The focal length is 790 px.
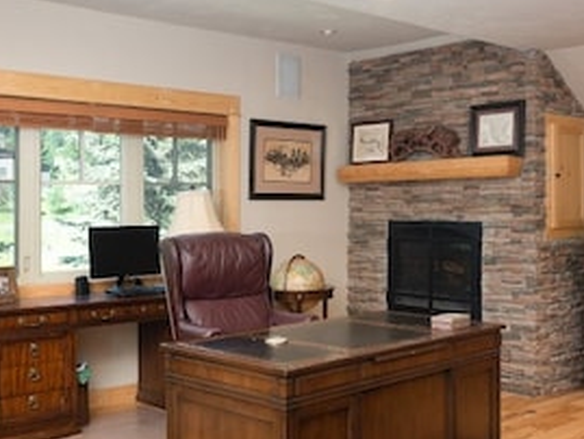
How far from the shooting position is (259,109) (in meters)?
6.15

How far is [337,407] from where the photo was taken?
10.0 ft

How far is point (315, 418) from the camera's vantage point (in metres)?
2.98

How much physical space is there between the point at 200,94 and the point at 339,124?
149 centimetres

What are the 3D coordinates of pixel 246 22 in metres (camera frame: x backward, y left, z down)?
(-5.57, 0.32, -1.39)

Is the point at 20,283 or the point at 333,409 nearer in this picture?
the point at 333,409

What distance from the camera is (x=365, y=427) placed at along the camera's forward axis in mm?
3196

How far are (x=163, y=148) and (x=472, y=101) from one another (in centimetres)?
232

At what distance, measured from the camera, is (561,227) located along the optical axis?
574 cm

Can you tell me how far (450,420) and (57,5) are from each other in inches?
137

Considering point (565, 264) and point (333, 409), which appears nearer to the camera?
point (333, 409)

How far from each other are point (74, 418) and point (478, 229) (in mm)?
3111

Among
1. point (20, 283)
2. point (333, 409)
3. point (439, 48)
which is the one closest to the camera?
point (333, 409)

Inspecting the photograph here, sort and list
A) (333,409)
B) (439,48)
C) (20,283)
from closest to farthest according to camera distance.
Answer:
1. (333,409)
2. (20,283)
3. (439,48)

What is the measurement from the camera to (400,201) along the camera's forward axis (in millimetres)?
6450

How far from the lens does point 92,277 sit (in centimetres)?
503

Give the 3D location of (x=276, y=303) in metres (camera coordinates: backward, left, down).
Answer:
(-6.07, 0.12, 0.63)

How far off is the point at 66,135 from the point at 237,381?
284 centimetres

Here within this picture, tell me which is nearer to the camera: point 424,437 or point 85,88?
point 424,437

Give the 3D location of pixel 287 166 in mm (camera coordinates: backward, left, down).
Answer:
(-6350, 35, -429)

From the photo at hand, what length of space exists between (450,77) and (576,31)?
1.22 metres

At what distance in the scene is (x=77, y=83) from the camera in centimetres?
509

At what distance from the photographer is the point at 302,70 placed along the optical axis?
21.2 ft
